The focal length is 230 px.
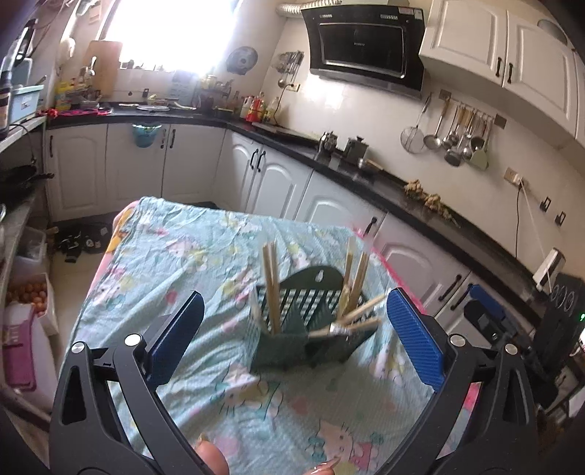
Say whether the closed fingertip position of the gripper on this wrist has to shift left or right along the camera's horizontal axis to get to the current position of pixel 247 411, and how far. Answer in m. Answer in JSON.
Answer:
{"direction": "left", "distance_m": 0.062}

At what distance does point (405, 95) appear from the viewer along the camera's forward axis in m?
1.091

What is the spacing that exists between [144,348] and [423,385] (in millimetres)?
503

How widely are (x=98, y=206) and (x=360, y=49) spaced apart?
198.1 centimetres

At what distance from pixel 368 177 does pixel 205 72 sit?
65.60 inches

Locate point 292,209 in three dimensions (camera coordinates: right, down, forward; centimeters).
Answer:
(0.0, -12.2, 115.4)

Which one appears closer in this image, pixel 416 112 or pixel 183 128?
pixel 416 112

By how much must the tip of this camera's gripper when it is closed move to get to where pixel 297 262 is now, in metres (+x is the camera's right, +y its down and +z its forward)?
(0.012, 0.041, 0.441)

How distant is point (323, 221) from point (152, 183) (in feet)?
3.773

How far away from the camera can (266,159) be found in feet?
4.048

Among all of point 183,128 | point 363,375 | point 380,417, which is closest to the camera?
point 380,417

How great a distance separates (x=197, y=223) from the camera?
0.578 metres

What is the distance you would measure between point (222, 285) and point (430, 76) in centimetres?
150.8

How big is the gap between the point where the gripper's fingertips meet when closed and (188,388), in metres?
0.252

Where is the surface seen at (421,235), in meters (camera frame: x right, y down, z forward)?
(0.469, 0.008, 0.723)

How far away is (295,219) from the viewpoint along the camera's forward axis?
1.146 m

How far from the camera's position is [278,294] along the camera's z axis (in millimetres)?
298

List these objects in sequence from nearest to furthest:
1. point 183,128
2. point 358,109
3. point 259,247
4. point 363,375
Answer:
1. point 363,375
2. point 259,247
3. point 183,128
4. point 358,109

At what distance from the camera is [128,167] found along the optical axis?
1.095 m

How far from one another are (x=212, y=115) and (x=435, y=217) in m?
1.707

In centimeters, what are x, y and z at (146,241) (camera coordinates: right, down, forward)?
(-34.2, 2.1, 44.9)

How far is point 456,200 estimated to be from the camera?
103.3cm

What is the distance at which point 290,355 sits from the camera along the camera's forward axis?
294 mm

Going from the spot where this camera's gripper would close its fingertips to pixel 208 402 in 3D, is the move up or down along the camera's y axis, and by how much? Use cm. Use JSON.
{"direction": "down", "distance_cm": 19.1}

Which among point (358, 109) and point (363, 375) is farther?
point (358, 109)

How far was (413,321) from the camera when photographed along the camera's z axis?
0.081 m

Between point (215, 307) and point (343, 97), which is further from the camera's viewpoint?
point (343, 97)
